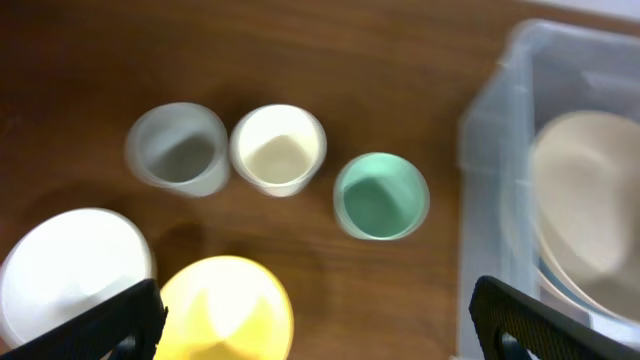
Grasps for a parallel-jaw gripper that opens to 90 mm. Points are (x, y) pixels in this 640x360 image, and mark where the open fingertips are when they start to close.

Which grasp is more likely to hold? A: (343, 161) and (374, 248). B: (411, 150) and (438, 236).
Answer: A

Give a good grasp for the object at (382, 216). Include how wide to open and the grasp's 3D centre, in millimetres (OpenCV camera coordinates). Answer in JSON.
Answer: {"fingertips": [[334, 185], [394, 243]], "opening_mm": 90, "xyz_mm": [47, 36, 356]}

